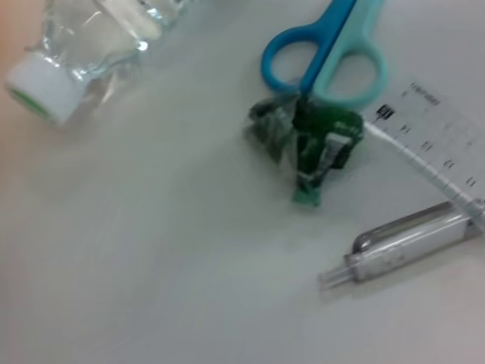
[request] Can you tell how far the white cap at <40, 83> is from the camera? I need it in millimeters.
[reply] 282 millimeters
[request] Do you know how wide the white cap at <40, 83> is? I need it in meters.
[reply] 0.021 meters
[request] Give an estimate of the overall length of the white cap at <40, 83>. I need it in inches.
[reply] 1.2 inches
